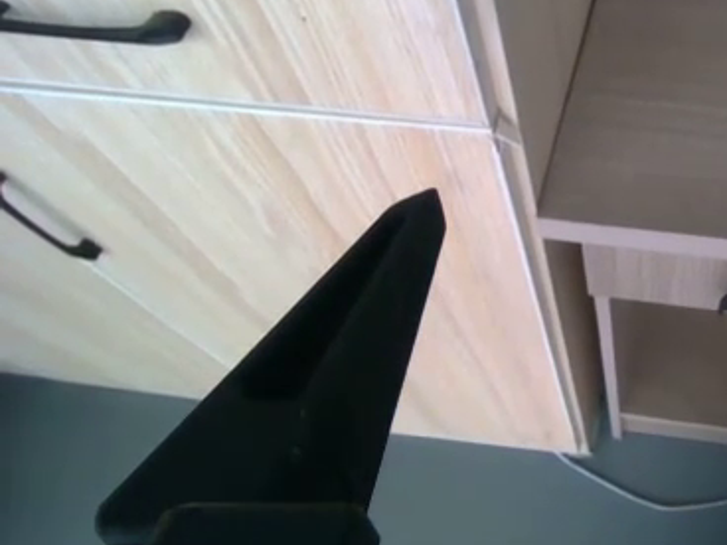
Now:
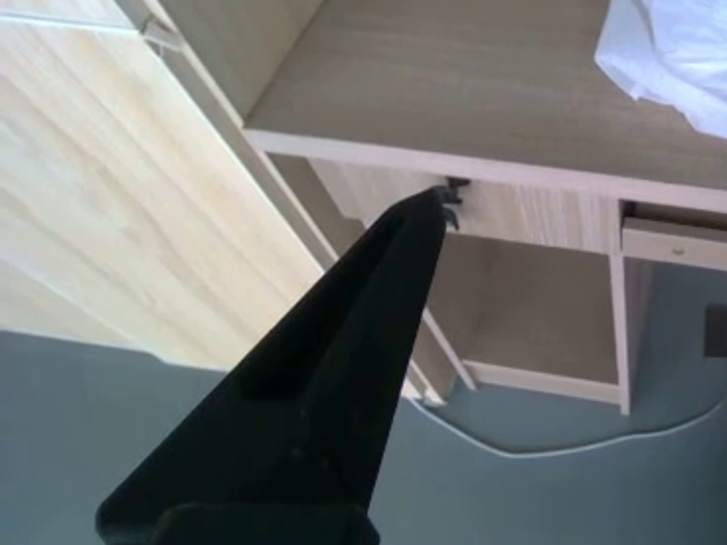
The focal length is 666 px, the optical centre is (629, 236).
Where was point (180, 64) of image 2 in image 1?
[510, 158]
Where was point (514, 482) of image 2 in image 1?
[674, 538]
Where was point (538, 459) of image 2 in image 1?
[695, 512]
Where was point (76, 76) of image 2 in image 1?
[381, 171]
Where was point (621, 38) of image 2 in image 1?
out of view
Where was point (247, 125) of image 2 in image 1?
[540, 213]
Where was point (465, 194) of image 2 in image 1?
out of view
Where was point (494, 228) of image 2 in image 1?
out of view
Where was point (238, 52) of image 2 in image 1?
[539, 135]
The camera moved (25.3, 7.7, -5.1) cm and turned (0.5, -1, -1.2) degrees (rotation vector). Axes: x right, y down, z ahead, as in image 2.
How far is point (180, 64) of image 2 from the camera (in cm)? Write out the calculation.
Match in image 1: (510, 158)
Lens distortion: small
With the camera's turn undone = (510, 158) rotated by (-0.5, 1, 1.2) degrees = (524, 162)
Disparity in x = 524 - 180 = 344 px
Pixels from centre = 524 - 629 = -105 px
Depth = (focal length × move right - pixels from centre × move ahead) / disparity = (666 × 25.3 - (-105) × (-5.1)) / 344 = (16849.8 - 535.5) / 344 = 16314.3 / 344 = 47.4 cm
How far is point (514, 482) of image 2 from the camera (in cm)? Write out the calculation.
Match in image 1: (674, 538)
Lens distortion: small
With the camera's turn undone = (674, 538) rotated by (-0.5, 1, 1.2) degrees = (679, 546)
Disparity in x = 679 - 514 = 165 px
Pixels from centre = 679 - 629 = 50 px
Depth = (focal length × move right - pixels from centre × move ahead) / disparity = (666 × 25.3 - 50 × (-5.1)) / 165 = (16849.8 - (-255)) / 165 = 17104.8 / 165 = 103.7 cm
